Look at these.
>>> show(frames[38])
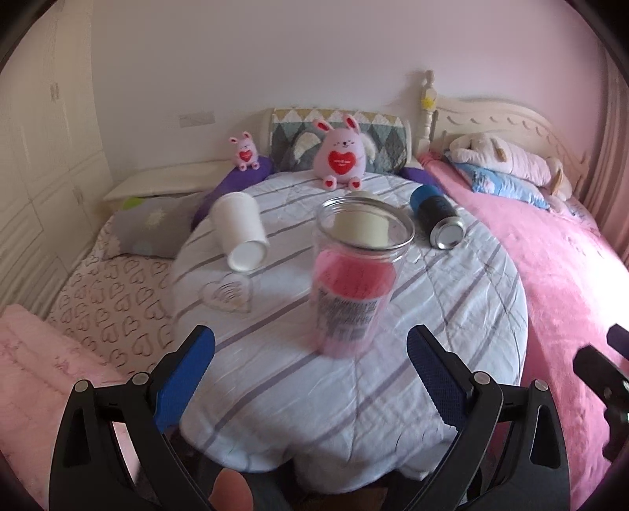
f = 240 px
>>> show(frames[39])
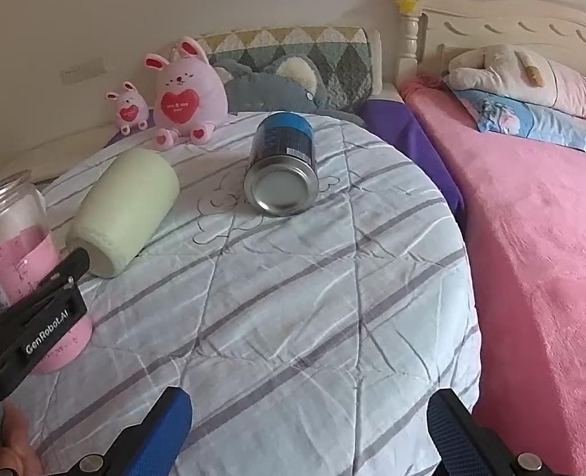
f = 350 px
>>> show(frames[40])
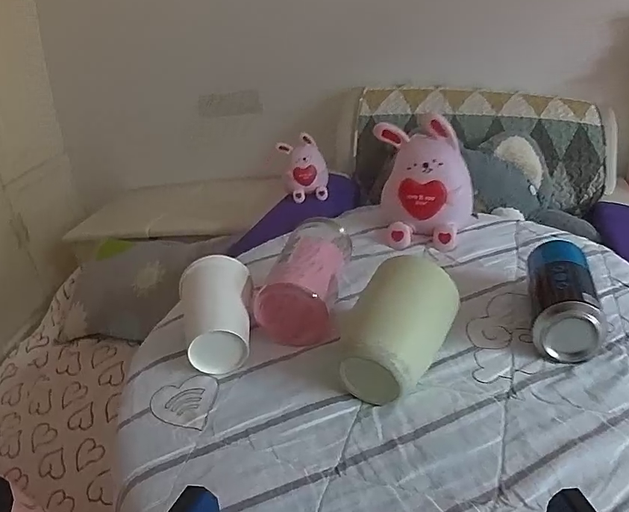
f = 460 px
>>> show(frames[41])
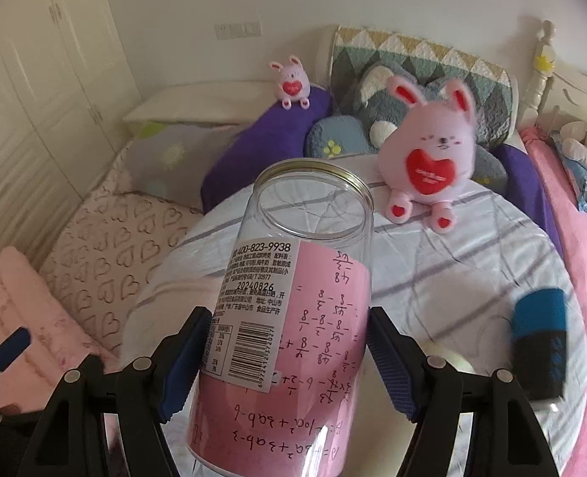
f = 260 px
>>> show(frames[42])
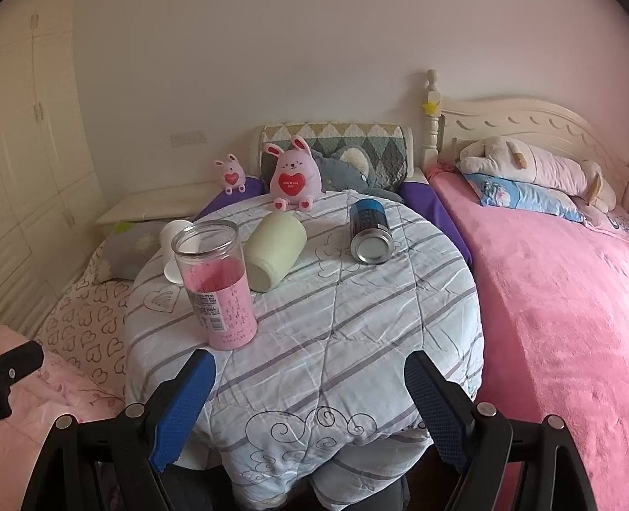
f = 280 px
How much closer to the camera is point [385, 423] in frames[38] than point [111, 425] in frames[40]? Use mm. 783 millimeters.
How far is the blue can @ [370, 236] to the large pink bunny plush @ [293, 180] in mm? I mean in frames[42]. 257 millimeters.
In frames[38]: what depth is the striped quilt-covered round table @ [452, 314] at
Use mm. 245 millimeters.
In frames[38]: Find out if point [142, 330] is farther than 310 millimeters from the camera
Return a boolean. True
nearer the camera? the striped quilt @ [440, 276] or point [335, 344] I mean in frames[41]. Point [335, 344].
